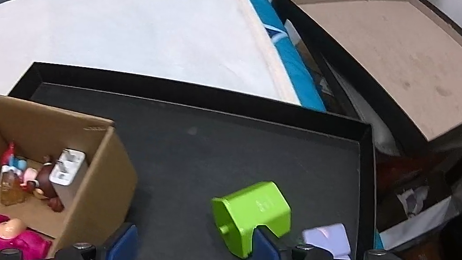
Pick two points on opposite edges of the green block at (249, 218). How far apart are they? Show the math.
Physical span: about 6.0 cm
Edge pixels: (220, 233), (285, 200)
Apparent span = sqrt((285 - 220)^2 + (233 - 200)^2) = 73 px
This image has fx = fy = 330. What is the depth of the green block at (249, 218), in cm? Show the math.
Distance from the camera = focal length * physical span / apparent span = 330 * 6.0 / 73 = 27.1 cm
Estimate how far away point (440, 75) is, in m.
0.453
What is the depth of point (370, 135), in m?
0.317
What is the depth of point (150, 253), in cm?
28.5
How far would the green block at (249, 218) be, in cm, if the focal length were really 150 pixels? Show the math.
Distance from the camera = focal length * physical span / apparent span = 150 * 6.0 / 73 = 12.3 cm
